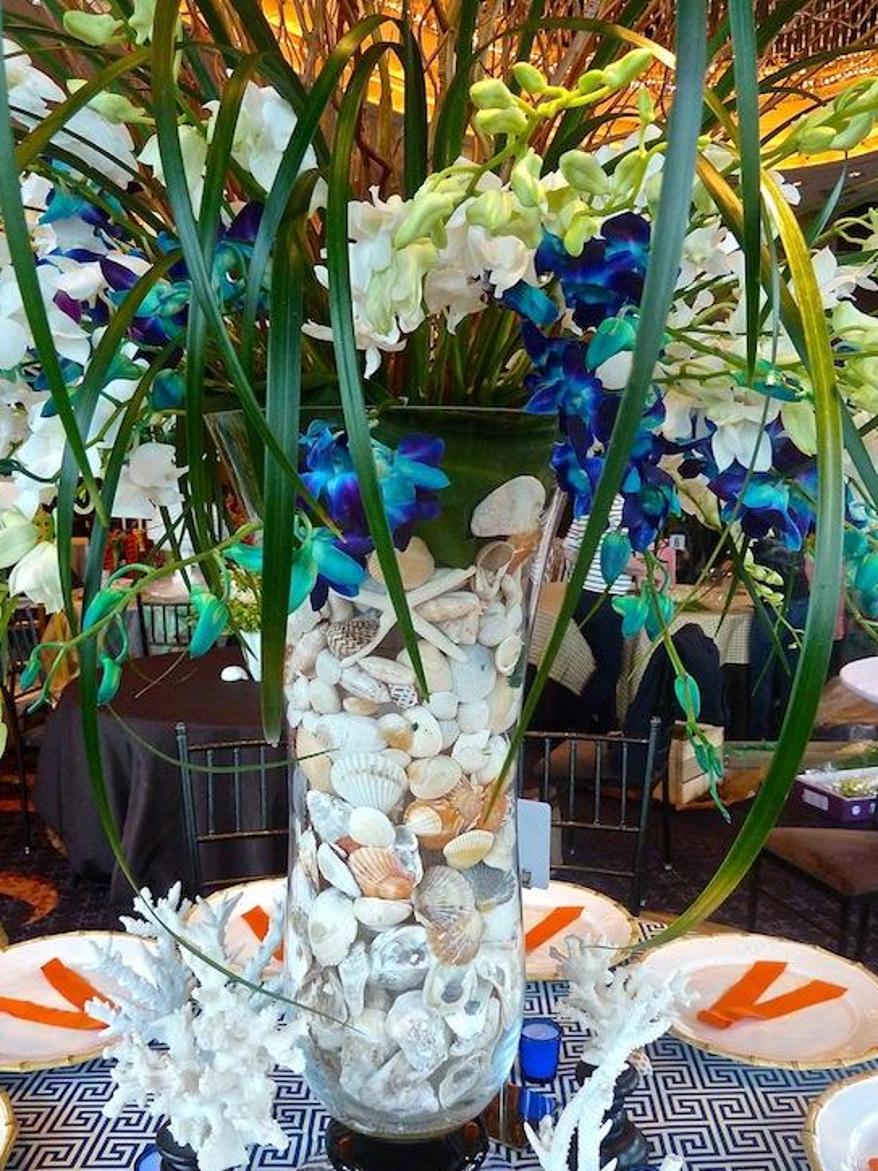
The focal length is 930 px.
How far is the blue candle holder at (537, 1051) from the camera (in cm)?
112.0
